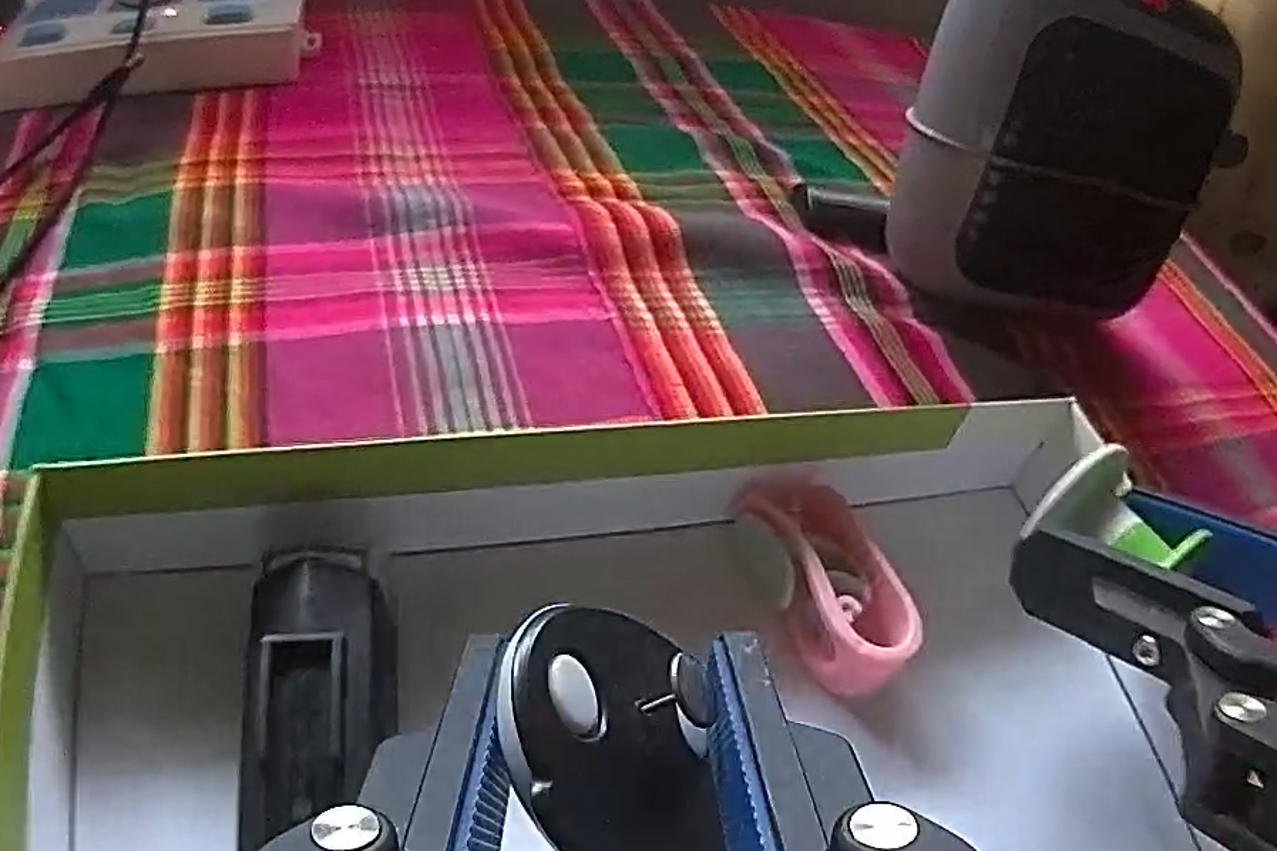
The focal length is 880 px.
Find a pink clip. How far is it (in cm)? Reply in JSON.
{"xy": [842, 602], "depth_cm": 17.4}
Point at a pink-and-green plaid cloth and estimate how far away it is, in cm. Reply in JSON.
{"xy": [503, 211], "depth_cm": 27.2}
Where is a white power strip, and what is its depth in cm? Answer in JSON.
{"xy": [234, 30], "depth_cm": 29.6}
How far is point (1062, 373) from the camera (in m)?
0.28
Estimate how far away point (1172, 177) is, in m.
0.24
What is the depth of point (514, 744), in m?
0.10
